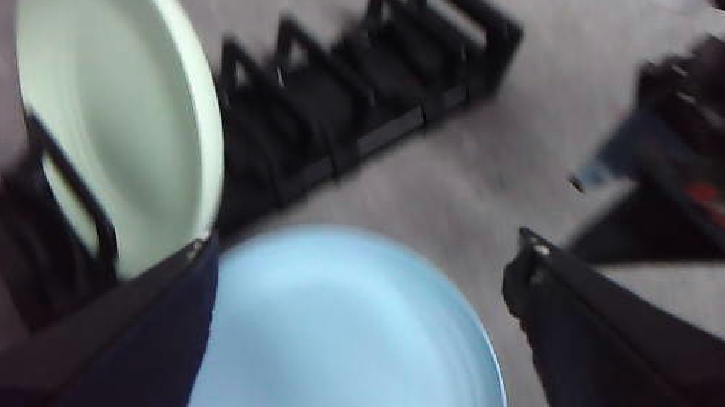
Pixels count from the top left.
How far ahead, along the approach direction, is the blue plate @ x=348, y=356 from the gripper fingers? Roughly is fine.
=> Roughly 0.21 m.
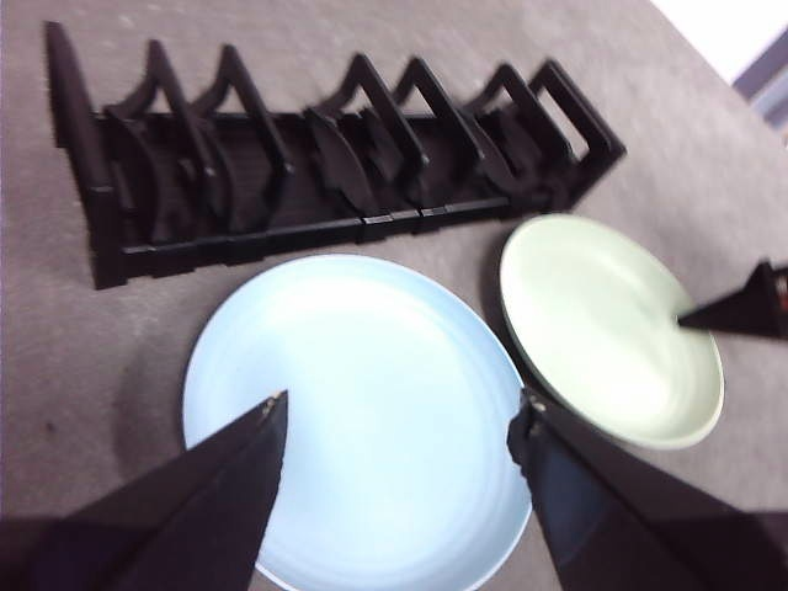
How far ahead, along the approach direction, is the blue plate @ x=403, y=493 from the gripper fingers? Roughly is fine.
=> Roughly 0.14 m.
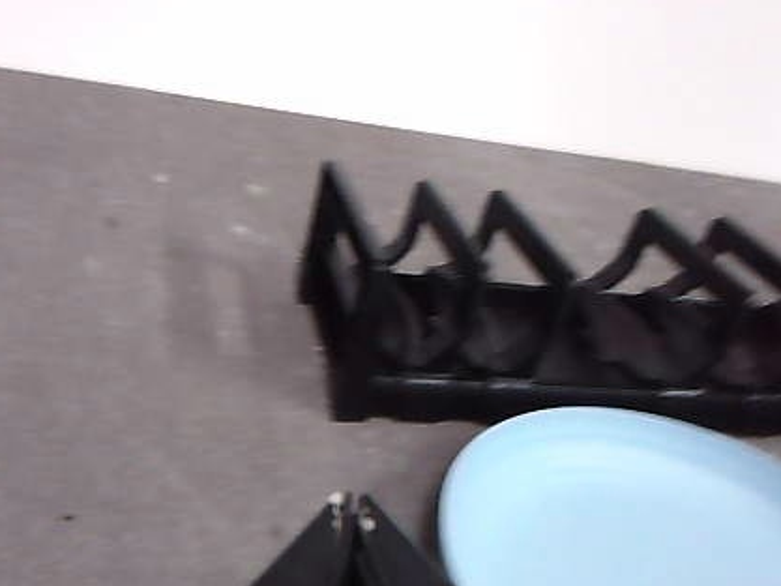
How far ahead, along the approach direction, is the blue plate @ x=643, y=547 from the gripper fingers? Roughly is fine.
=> Roughly 0.18 m.
